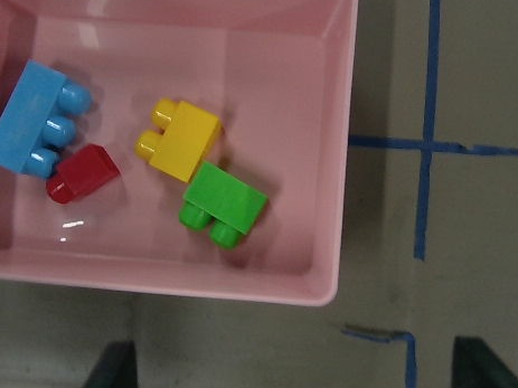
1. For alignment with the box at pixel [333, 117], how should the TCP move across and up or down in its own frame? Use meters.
Right 0.05 meters and up 0.07 meters.
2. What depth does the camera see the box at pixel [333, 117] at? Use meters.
0.41 meters.
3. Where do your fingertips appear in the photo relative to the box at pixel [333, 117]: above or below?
Below.
